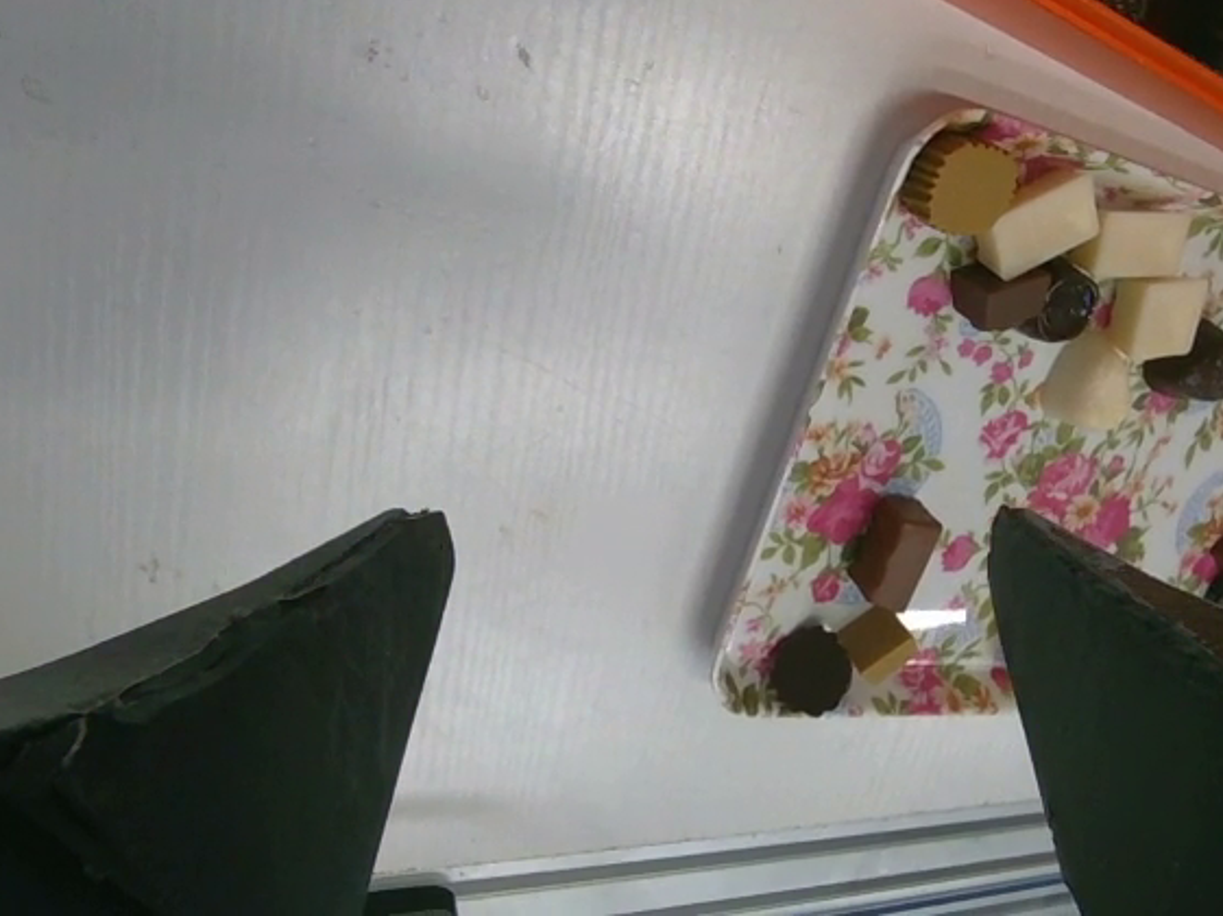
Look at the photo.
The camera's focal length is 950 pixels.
Let me check the distance from the flowered tray near <929, 426> to the dark round chocolate near <807, 677>. [millimetres] Number only.

97

What's the camera's distance to the flowered tray near <929, 426>? [millimetres] Number only.

321

Determine the physical width of the dark round chocolate near <807, 677>. [millimetres] Number only.

28

